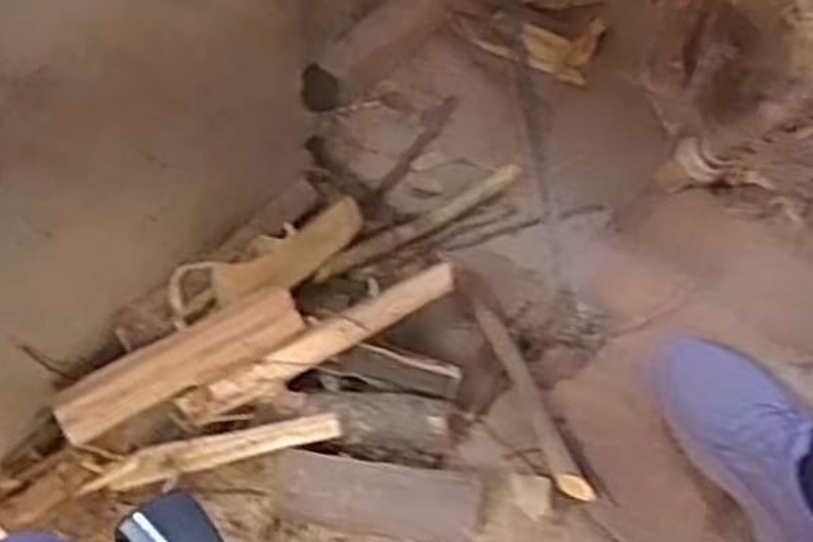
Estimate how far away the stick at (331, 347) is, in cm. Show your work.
Endpoints: (182, 422), (454, 267)
Physical size ≈ 24.8 cm
Size in pixels = √((454 − 182)² + (422 − 267)²) = 313 px
Focal length ≈ 980 px
Distance = focal length × physical size / size in pixels = 980 × 24.8 / 313 = 77.6 cm
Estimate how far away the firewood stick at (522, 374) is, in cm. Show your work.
Endpoints: (462, 270), (583, 505)
Physical size ≈ 22.7 cm
Size in pixels = √((583 − 462)² + (505 − 270)²) = 264 px
Distance = focal length × physical size / size in pixels = 980 × 22.7 / 264 = 84.3 cm
